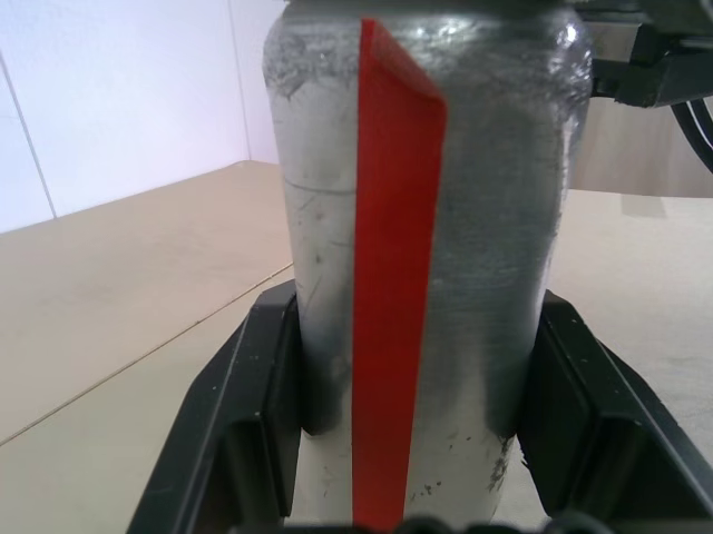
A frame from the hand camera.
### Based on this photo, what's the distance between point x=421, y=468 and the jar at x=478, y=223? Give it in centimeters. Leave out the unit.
4.5

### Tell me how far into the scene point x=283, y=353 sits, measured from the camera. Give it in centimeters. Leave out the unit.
6.7

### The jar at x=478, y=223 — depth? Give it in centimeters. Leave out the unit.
5.8

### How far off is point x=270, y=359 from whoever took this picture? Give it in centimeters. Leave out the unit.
6.5

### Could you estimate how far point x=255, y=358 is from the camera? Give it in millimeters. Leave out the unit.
66

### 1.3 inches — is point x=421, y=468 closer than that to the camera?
Nope

